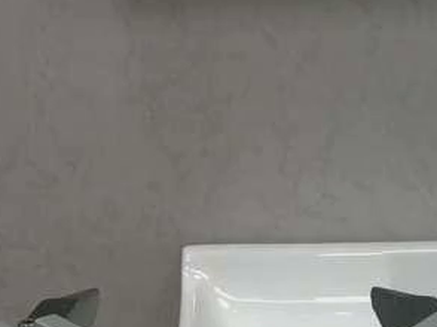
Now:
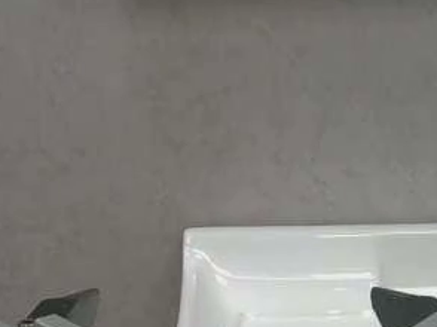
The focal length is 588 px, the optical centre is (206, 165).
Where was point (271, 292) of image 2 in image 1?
[276, 315]
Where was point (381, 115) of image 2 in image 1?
[394, 124]
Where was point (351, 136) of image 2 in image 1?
[362, 147]
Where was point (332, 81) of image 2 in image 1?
[342, 87]
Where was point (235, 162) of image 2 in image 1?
[237, 175]
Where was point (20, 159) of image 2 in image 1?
[7, 171]
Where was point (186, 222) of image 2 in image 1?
[185, 239]
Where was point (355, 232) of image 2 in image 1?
[367, 250]
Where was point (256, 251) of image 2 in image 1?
[260, 271]
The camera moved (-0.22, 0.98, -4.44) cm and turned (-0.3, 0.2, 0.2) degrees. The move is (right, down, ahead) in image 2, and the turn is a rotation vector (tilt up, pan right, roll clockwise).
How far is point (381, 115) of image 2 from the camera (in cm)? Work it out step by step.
Match in image 1: (394, 124)
Lens distortion: small
Corrected for the turn = (394, 124) rotated by (0.3, -0.2, -0.2) degrees = (392, 120)
Parallax in x = 392 - 381 = 11 px
Pixels from centre = 392 - 206 = 186 px
Depth = (focal length × move right - pixels from centre × move ahead) / parallax = (588 × (-0.22) - 186 × (-4.44)) / 11 = (-129.36 - (-825.84)) / 11 = 696.48 / 11 = 63.3 cm
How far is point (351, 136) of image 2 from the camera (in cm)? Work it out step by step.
Match in image 1: (362, 147)
Lens distortion: small
Corrected for the turn = (362, 147) rotated by (0.3, -0.2, -0.2) degrees = (360, 143)
Parallax in x = 360 - 351 = 9 px, too small to triangulate
Depth by eye ≈ 64.1 cm
